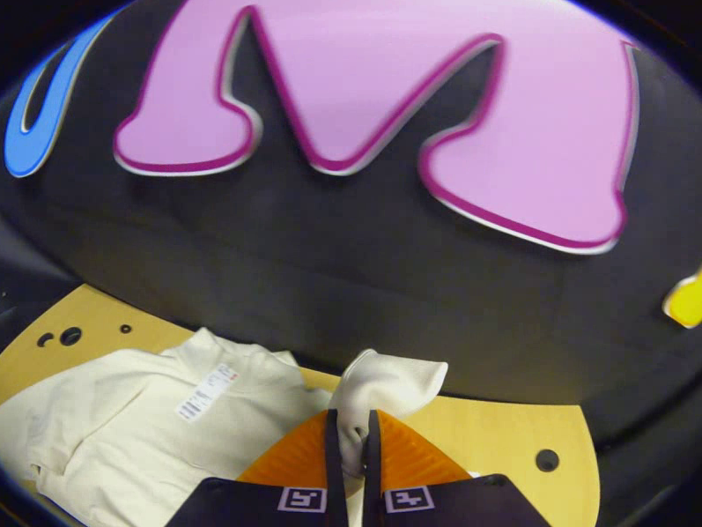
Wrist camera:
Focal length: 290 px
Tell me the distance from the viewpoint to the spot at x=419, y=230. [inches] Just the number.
7.7
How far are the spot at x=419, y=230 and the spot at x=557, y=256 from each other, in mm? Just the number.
119
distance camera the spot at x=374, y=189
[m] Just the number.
0.181
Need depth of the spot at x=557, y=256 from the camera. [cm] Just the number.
18.4
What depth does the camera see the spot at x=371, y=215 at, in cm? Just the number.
19.5
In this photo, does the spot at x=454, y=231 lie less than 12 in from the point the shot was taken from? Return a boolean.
true
